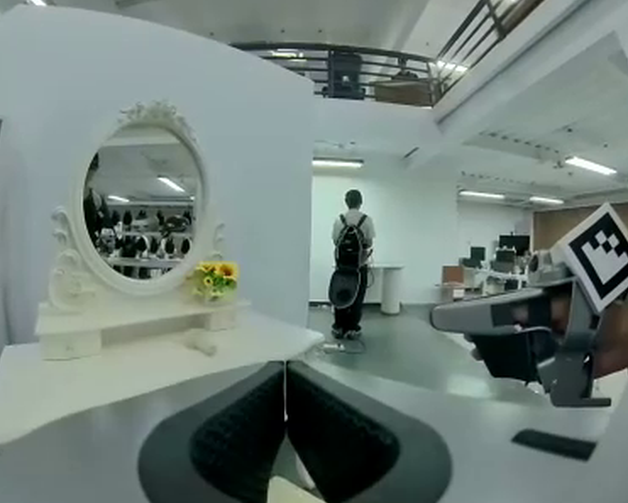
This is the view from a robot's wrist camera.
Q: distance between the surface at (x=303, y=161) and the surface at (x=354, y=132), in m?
2.08

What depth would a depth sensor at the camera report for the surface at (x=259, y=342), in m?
0.83

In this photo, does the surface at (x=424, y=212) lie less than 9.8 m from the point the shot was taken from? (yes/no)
Yes.

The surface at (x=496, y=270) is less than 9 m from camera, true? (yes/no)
Yes.

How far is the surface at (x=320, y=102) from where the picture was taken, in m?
2.79

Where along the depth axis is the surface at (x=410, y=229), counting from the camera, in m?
4.17

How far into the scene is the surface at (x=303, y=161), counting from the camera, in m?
1.32

